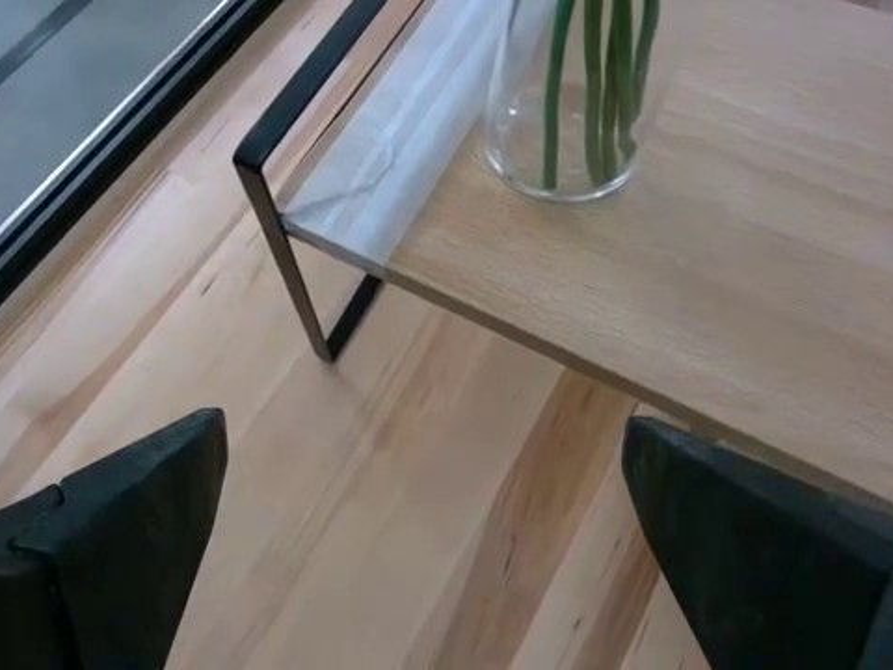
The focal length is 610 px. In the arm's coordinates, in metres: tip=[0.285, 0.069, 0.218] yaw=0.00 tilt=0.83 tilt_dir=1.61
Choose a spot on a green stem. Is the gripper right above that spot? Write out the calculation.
Green stem: pixel (559, 40)
Spot straight below the gripper: (420, 580)
Error right in the picture ~ 0.042 m
Error up in the picture ~ 0.128 m
Picture right, in the arm's axes = (cos(yaw), sin(yaw)) = (cos(0.00), sin(0.00)) = (1.000, 0.000)
Picture up, in the arm's axes = (-sin(yaw), cos(yaw)) = (0.000, 1.000)
Move = error right * picture right + error up * picture up = 0.042 * (1.000, 0.000) + 0.128 * (0.000, 1.000) = (0.042, 0.128) m
New position = tip + move = (0.285, 0.069) + (0.042, 0.128) = (0.327, 0.197) m
Distance to move = sqrt(0.042**2 + 0.128**2) = 0.135 m
Lined up (within 0.02 m)? 0.135 >= 0.02, so no
